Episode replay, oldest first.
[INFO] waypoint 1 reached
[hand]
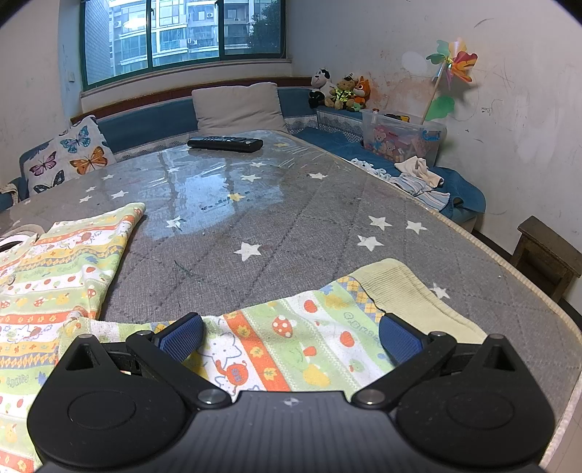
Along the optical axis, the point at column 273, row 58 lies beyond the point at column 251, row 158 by 1797 mm.
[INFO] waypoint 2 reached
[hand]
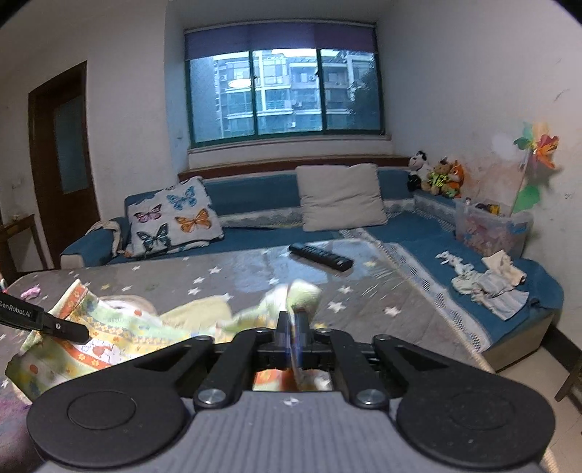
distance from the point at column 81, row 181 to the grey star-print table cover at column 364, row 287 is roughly 2768 mm
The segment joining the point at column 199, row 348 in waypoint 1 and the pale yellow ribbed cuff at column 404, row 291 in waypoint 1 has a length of 132 mm.
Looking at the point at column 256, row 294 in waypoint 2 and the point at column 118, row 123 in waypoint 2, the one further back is the point at column 118, row 123 in waypoint 2.
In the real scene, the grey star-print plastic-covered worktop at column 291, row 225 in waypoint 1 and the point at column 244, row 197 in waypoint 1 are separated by 81 mm, point to point.
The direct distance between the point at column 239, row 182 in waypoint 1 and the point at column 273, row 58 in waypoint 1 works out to 2644 mm.
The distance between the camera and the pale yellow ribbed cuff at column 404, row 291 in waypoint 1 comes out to 166 mm.
